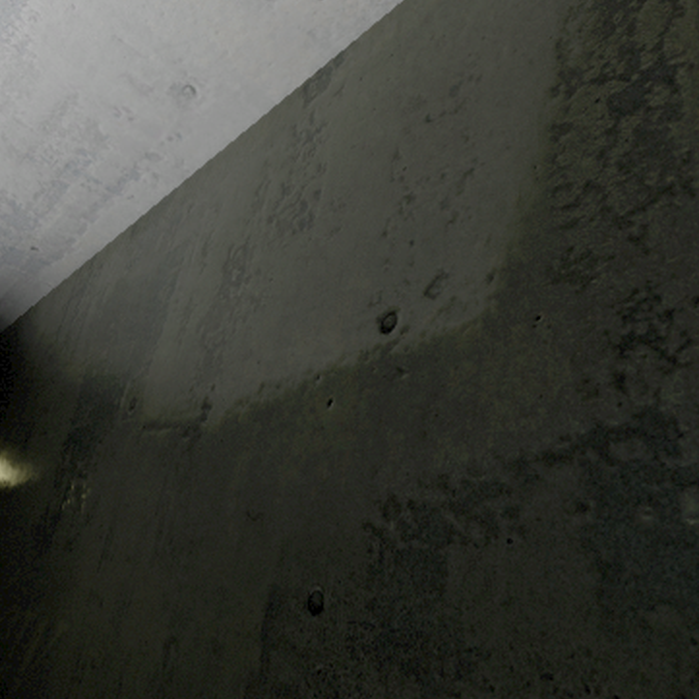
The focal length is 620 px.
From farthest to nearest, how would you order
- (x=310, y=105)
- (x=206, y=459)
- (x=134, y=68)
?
(x=134, y=68), (x=310, y=105), (x=206, y=459)

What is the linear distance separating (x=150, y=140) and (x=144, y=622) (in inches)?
62.6

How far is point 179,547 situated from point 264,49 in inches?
53.6

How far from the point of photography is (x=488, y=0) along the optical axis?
129 centimetres

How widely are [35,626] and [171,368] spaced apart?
34.8 inches

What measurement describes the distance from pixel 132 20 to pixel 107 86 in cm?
29

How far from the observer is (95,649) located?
4.73 feet

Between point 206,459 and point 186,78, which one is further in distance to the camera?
point 186,78

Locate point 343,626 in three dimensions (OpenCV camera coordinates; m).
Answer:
(-0.02, 0.42, 0.95)

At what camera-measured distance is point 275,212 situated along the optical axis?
1.62m

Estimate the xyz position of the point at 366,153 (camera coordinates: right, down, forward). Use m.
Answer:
(0.03, -0.44, 1.41)

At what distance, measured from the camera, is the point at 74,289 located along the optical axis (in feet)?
9.52

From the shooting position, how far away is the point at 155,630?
129 cm

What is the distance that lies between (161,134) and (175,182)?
0.86 ft

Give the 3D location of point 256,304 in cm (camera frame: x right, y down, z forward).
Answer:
(-24, -11, 151)

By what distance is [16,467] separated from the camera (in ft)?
8.21

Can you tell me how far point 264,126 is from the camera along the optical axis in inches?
74.9

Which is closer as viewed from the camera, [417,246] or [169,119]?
[417,246]

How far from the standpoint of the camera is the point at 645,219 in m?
0.86

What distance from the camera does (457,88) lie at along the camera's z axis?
1.26m

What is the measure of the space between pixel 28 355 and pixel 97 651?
214cm

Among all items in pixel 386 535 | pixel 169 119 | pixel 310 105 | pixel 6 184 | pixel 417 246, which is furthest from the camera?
pixel 6 184

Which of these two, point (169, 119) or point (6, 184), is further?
point (6, 184)
